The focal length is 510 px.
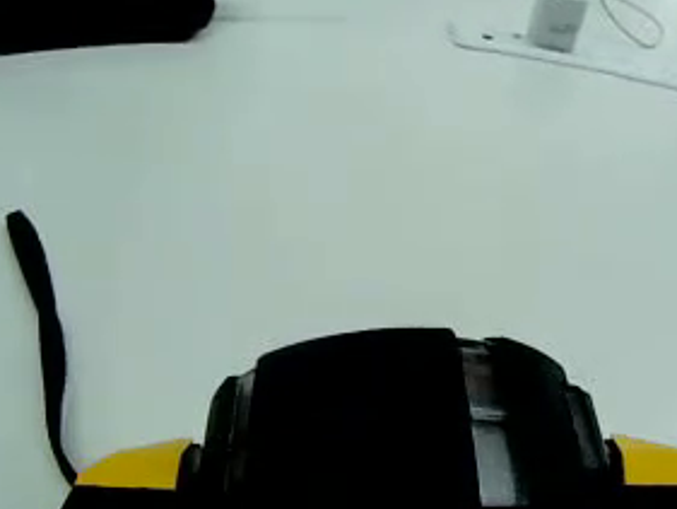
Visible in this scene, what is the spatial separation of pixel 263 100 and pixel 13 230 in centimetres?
17.1

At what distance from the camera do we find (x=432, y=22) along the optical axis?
42.6 cm

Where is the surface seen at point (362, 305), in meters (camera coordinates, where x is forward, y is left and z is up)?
(0.203, -0.009, -0.020)

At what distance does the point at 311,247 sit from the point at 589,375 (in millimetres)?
128

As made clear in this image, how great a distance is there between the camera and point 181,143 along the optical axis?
272mm

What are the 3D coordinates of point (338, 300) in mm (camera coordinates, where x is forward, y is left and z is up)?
(204, 0, -18)

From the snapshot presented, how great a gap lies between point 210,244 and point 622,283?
7.56 inches

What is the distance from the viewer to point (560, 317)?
0.661 feet

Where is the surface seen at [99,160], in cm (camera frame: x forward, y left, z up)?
(25.8, 13.3, 4.9)

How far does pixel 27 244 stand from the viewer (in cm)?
20.8

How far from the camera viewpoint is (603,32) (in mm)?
477

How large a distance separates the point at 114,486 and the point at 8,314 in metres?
0.141

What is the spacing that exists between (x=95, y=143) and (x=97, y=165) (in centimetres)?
2.3

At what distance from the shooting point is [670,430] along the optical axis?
16.1cm

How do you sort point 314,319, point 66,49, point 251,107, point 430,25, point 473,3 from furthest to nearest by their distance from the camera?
point 473,3, point 430,25, point 66,49, point 251,107, point 314,319

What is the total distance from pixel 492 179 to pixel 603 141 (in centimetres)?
10.9

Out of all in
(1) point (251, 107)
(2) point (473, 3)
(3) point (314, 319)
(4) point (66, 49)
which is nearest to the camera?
(3) point (314, 319)

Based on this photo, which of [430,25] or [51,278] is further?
[430,25]

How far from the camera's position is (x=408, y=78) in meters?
0.342

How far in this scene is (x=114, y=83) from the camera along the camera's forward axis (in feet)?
1.041

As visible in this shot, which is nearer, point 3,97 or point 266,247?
point 266,247

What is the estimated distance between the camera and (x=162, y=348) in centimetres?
18.3

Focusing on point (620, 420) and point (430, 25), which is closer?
point (620, 420)
